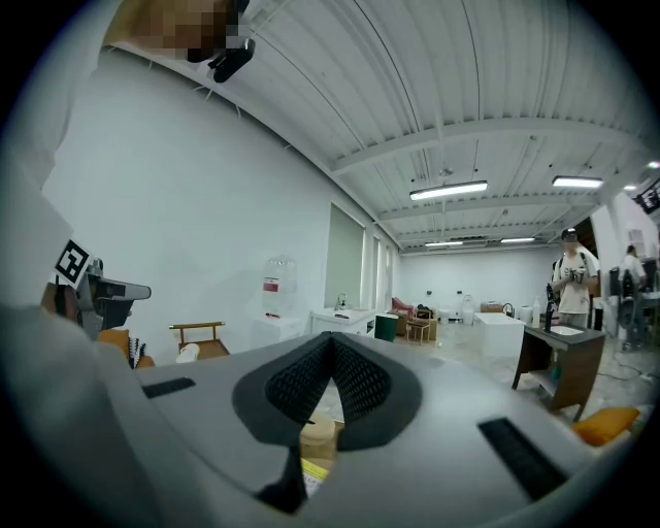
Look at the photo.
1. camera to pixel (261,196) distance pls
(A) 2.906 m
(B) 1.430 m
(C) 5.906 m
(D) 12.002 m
(B)
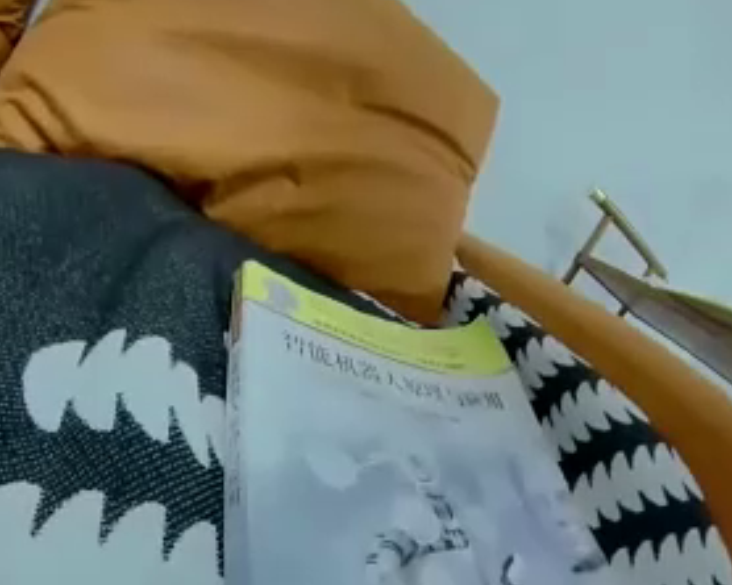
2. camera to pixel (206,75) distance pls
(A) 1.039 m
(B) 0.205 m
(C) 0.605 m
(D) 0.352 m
(D)
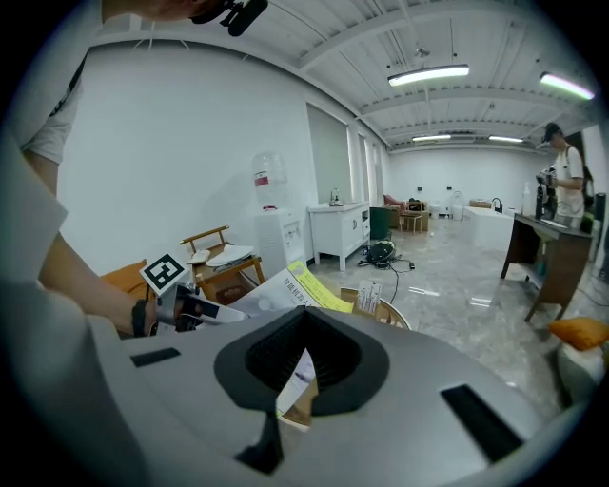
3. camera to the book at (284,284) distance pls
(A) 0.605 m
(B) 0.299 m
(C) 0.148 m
(B)
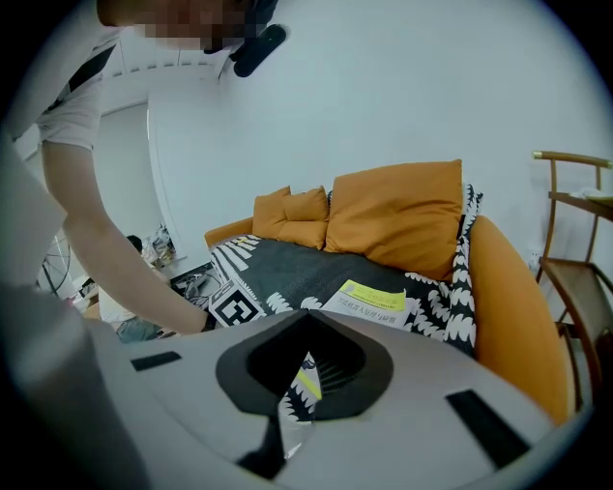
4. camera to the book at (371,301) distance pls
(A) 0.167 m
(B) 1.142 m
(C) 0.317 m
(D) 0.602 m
(C)
